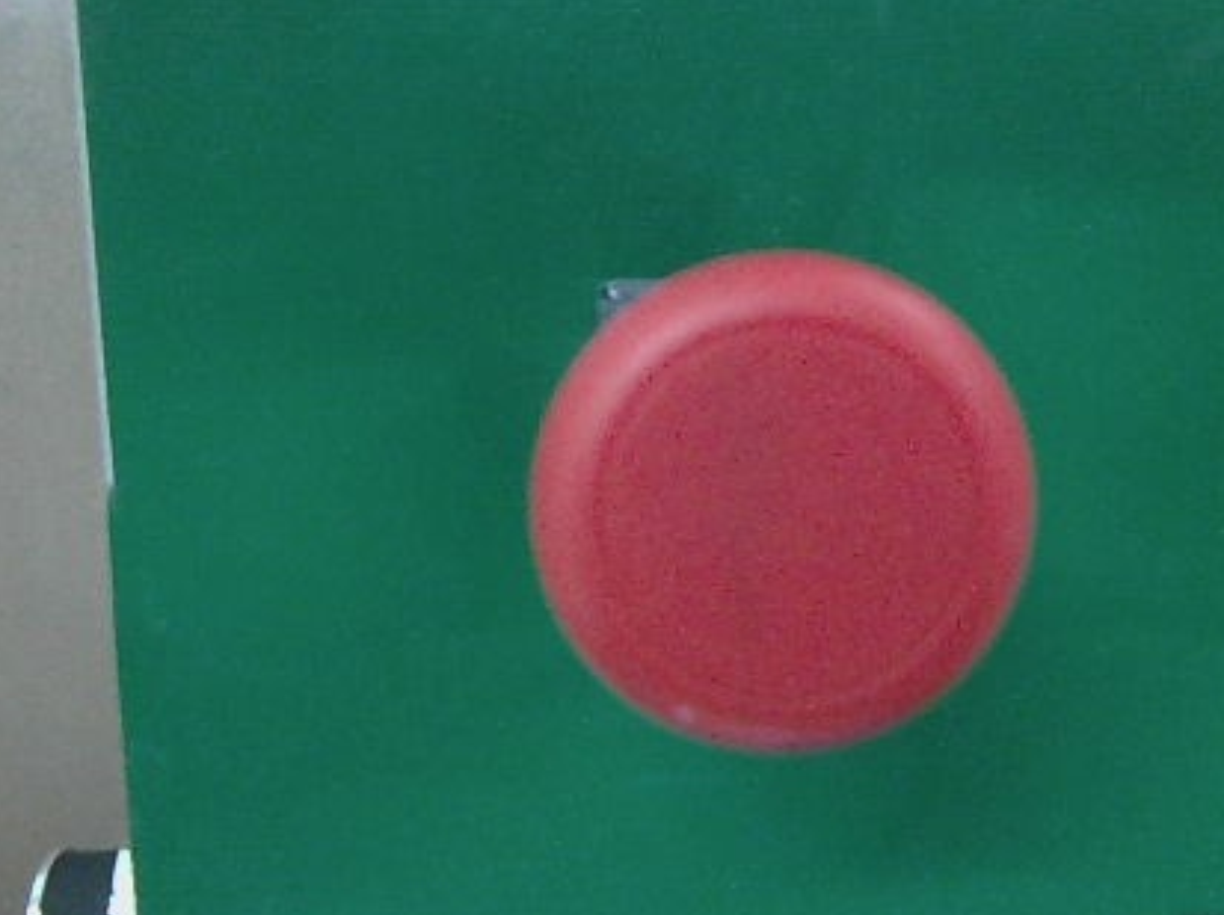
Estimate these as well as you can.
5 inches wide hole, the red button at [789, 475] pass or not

yep

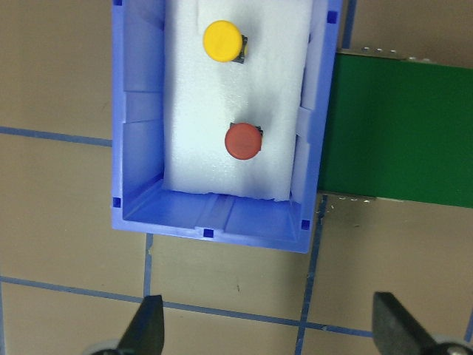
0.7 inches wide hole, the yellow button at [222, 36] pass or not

nope

